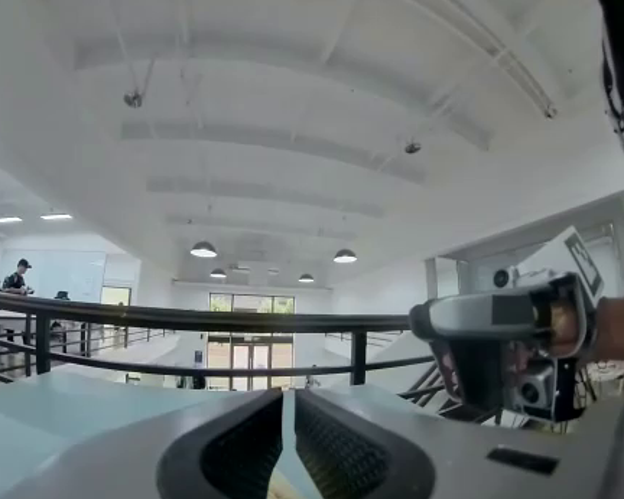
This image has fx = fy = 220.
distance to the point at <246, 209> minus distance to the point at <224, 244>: -1.0 m
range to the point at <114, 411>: 0.3 m
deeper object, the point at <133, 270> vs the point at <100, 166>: the point at <133, 270>
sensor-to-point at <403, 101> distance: 2.5 m
